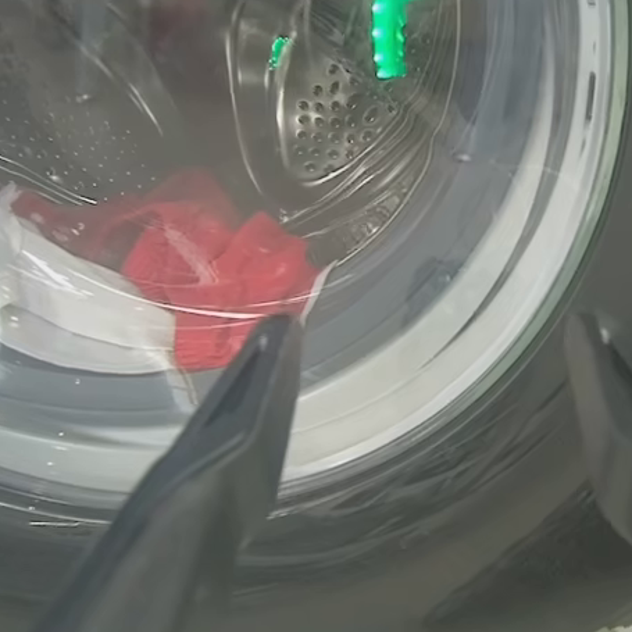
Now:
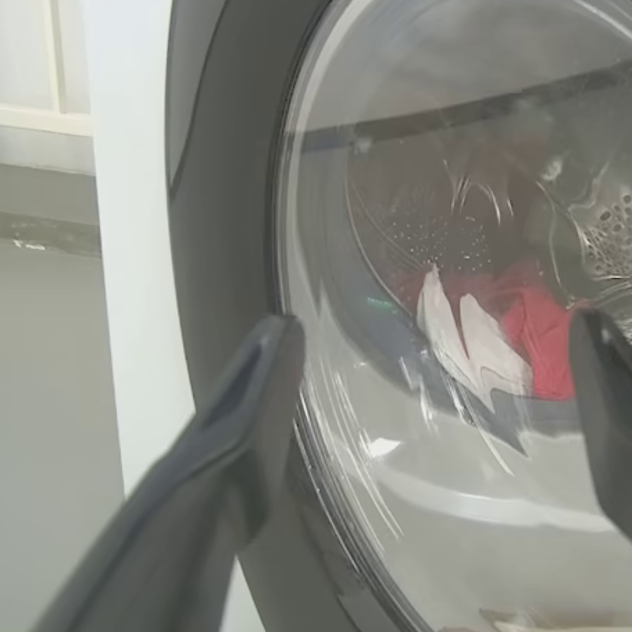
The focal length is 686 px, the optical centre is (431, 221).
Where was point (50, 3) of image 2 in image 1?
out of view
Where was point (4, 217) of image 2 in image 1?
out of view
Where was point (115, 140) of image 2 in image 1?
out of view
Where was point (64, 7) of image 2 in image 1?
out of view
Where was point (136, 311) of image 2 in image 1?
out of view
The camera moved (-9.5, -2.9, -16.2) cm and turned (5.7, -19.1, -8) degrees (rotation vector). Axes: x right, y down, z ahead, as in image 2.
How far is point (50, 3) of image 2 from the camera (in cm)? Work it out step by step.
Match in image 1: out of view, so can't triangulate
Estimated depth ≈ 109.3 cm
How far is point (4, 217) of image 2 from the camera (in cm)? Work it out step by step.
Match in image 1: out of view, so can't triangulate
Estimated depth ≈ 115.4 cm
